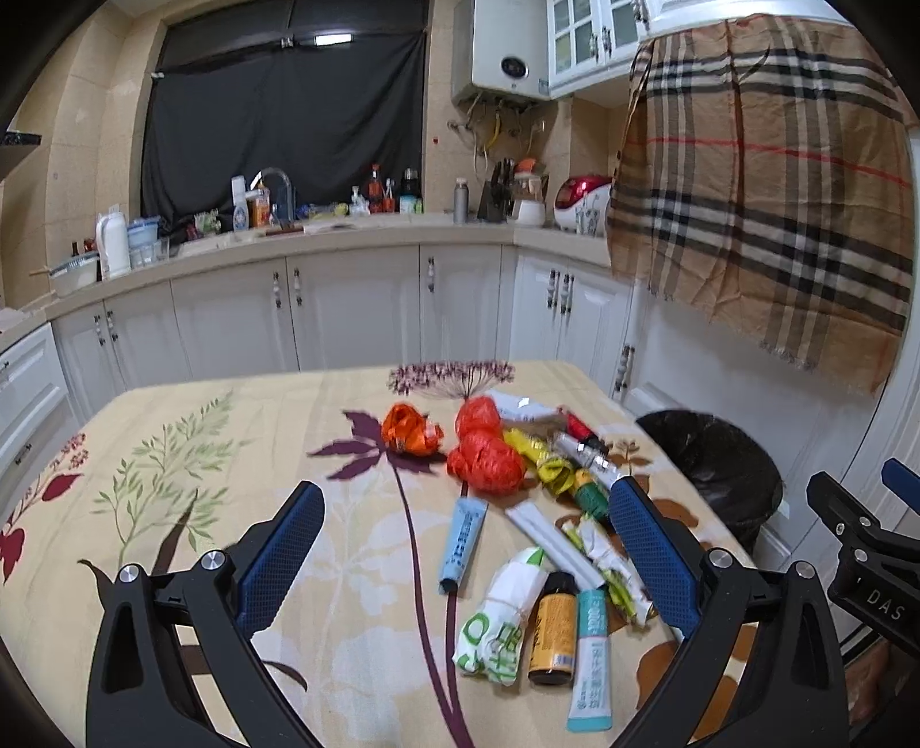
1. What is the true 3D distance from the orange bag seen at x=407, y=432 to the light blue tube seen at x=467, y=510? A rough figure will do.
about 9 centimetres
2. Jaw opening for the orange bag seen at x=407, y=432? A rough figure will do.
about 4 centimetres
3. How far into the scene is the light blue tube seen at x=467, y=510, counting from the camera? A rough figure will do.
about 25 centimetres
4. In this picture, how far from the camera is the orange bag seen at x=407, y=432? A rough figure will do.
about 30 centimetres
